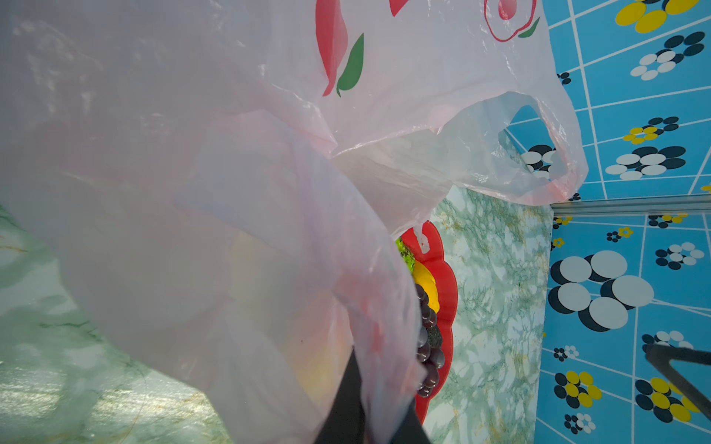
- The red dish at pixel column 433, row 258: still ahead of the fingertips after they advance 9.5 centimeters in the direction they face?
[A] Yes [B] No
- A
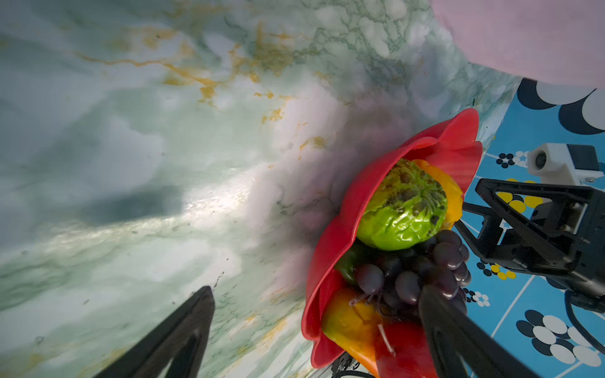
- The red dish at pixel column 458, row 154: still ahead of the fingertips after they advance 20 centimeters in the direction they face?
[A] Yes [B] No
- B
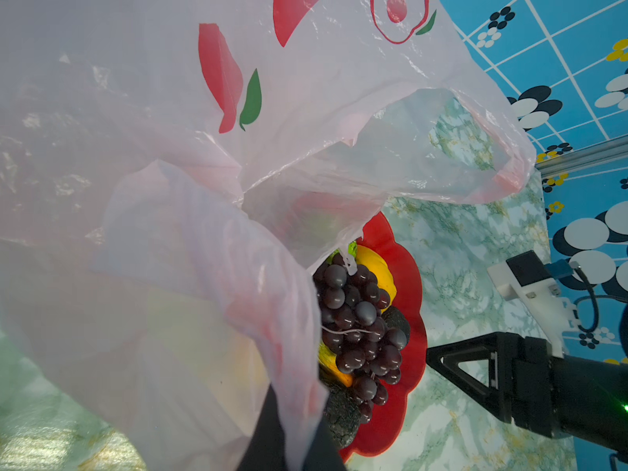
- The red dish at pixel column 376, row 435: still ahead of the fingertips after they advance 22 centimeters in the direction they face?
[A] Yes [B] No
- B
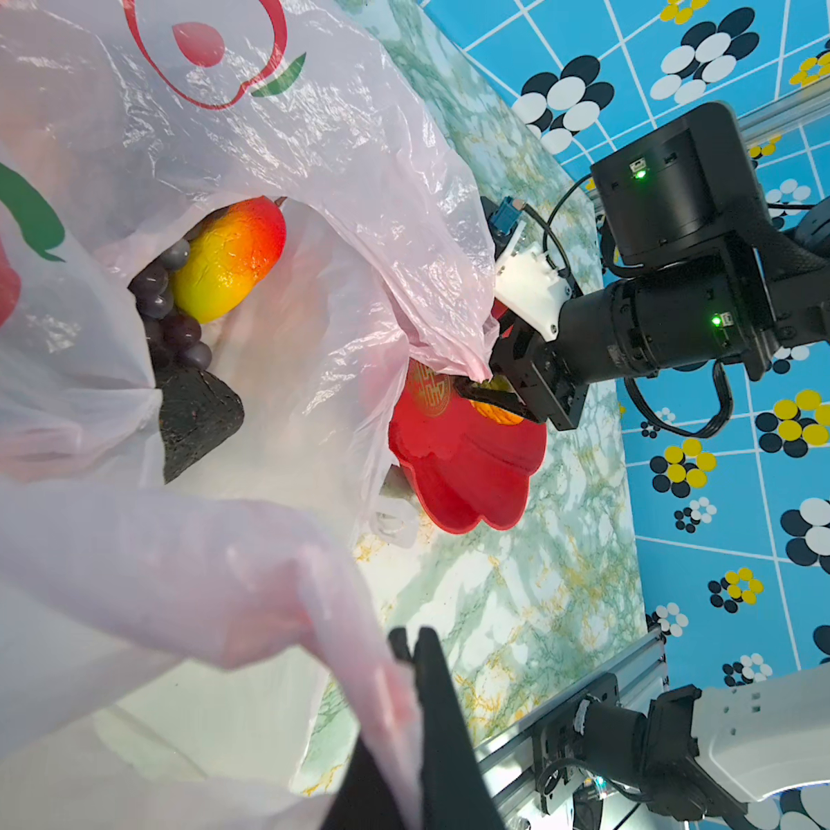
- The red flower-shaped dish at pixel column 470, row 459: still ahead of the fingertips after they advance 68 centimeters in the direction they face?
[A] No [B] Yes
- A
